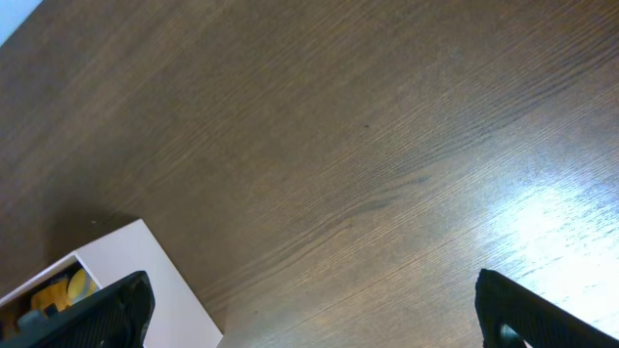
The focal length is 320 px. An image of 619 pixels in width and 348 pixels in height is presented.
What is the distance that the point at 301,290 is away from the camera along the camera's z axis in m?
0.386

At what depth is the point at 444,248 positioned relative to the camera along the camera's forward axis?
354 millimetres

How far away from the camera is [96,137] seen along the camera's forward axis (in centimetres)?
38.6

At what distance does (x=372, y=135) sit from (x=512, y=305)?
27.5 centimetres

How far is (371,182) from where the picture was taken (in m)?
0.352

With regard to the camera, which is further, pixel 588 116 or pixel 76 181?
pixel 76 181

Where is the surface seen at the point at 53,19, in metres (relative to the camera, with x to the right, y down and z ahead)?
(-0.303, -0.183, 0.367)

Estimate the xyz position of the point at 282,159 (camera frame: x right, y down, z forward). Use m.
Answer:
(-0.031, -0.016, 0.360)

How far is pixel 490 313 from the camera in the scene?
8.8 cm

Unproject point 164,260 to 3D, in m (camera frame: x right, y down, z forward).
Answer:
(-0.179, 0.107, 0.389)

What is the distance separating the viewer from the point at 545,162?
0.325 meters

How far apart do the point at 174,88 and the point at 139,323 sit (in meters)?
0.326

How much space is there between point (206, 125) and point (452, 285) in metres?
0.335

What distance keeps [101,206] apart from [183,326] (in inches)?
7.28

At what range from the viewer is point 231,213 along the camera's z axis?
38.0 cm

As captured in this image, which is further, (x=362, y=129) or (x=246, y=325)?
(x=246, y=325)

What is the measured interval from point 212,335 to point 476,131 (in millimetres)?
391

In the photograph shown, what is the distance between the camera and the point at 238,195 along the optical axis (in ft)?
1.229

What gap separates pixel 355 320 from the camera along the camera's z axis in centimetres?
38.4

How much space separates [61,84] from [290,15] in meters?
0.294

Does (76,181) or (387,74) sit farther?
(76,181)
